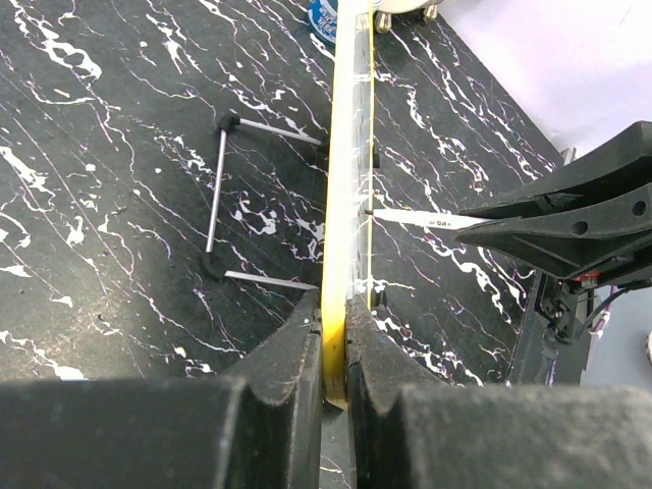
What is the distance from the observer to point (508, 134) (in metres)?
0.69

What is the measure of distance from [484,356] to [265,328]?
26.4 cm

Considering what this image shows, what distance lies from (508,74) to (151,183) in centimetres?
63.2

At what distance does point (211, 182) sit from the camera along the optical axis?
0.38 m

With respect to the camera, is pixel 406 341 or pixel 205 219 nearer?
pixel 205 219

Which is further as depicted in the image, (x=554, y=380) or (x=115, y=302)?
(x=554, y=380)

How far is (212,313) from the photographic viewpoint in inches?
13.52

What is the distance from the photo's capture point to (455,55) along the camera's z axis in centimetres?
68.4

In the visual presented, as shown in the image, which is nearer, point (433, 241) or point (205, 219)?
point (205, 219)

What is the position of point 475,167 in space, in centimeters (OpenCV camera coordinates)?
(20.7, -10.6, 60.3)

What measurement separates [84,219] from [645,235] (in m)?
0.35

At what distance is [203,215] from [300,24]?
0.28 m

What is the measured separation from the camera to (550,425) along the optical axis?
32 mm

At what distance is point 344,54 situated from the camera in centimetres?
14.7

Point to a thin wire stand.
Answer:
[216,193]

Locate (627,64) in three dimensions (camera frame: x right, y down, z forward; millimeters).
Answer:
(459, -274, 650)

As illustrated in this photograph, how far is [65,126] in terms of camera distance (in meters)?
0.33

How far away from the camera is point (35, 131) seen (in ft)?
1.05
